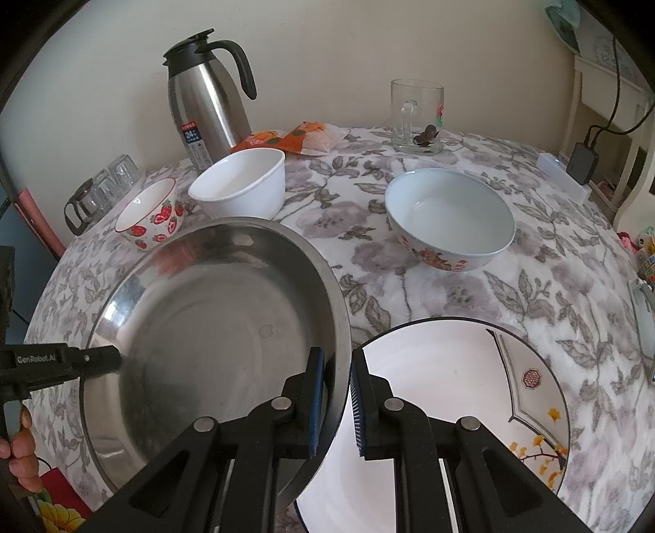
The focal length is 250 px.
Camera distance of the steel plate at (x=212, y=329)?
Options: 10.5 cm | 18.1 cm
18.1 cm
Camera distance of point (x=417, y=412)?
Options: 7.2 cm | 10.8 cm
7.2 cm
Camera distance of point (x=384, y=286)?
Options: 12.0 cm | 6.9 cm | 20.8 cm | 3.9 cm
20.8 cm
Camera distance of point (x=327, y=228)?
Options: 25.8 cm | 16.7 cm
25.8 cm
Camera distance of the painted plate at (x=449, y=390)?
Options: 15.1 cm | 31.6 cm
15.1 cm
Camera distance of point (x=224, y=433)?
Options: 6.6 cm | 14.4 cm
6.6 cm
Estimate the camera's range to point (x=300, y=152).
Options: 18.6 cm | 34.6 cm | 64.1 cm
34.6 cm
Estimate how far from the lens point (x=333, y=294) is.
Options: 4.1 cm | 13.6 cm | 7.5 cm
13.6 cm
